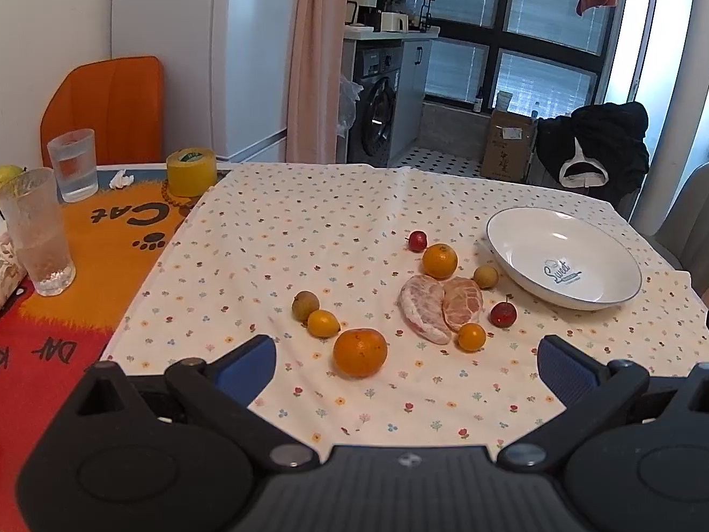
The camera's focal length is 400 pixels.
Prompt: Which object is smaller, the large orange located at [360, 353] or the yellow tape roll, in terms of real physical size?
a: the large orange
b: the yellow tape roll
Response: a

Prompt: hey, in this photo is the large orange located at [360, 353] on the left or right side of the white plate located at [553, 254]?
a: left
b: right
Response: a

Prompt: Depth relative to the camera, the large orange located at [360, 353] vs the white plate located at [553, 254]: closer or farther?
a: farther
b: closer
Response: b

Prompt: Where is the large orange located at [360, 353] relative to the yellow tape roll in the image, left or right?
a: right
b: left
Response: a

Prompt: The yellow tape roll is staying where it is; to get the large orange located at [360, 353] there, must it go farther from the camera or closer to it?
a: closer
b: farther
Response: b

Prompt: Picture-wise, does getting the large orange located at [360, 353] to the yellow tape roll require moving it down or up?
a: up
b: down
Response: a

Prompt: Which way, up or down in the image, would the yellow tape roll have to slide to end up at the white plate located at [553, 254]?
a: down
b: up
Response: a

